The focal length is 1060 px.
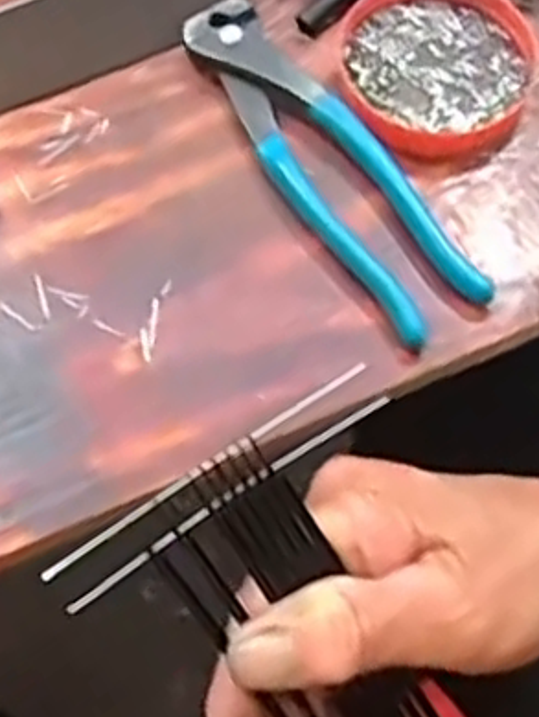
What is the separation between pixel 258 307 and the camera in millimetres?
389

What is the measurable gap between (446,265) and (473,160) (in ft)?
0.170

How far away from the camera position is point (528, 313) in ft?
1.280

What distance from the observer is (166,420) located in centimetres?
37.9

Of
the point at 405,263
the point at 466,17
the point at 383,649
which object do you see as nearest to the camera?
the point at 383,649

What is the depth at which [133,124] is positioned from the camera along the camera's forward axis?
16.79 inches

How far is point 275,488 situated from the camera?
28.8 centimetres

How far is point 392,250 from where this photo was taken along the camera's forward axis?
0.399m

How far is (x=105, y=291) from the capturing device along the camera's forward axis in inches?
15.54

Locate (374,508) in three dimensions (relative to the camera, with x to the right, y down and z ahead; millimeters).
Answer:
(29, 41, 296)

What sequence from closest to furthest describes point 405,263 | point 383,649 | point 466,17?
1. point 383,649
2. point 405,263
3. point 466,17

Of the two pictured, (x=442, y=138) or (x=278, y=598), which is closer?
(x=278, y=598)

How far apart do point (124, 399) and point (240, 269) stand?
6.4cm

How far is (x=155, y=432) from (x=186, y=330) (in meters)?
0.039

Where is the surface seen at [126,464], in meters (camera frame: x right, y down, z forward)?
(-0.049, 0.036, 0.374)

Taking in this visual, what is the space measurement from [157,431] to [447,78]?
0.614 ft

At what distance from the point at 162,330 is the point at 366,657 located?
0.152 metres

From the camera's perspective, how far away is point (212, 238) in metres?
0.402

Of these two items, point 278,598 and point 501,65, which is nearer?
point 278,598

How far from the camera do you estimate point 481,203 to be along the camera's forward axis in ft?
1.340

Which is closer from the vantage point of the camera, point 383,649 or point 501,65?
point 383,649

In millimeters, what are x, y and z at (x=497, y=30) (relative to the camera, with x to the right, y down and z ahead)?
(97, -139, 436)

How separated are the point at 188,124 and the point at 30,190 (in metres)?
0.068
